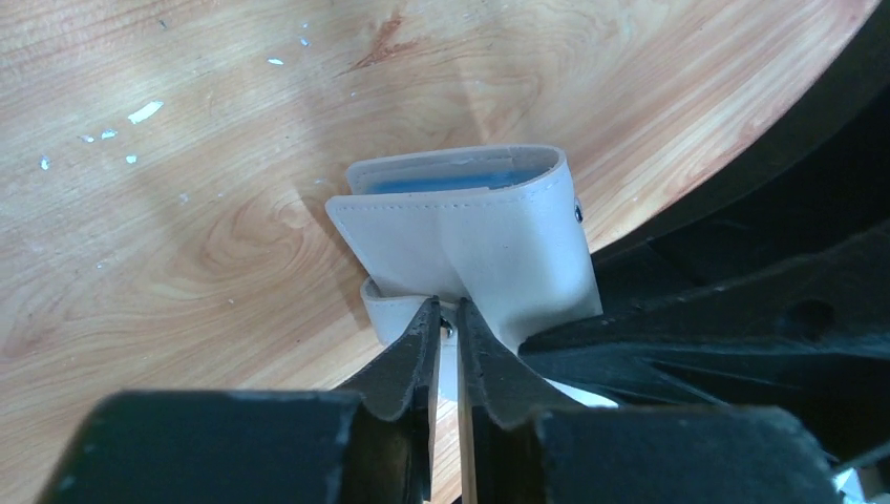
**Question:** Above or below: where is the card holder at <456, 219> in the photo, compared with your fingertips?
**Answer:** above

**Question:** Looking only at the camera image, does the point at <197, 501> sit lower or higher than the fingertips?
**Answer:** lower

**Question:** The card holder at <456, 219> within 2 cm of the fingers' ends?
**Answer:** no

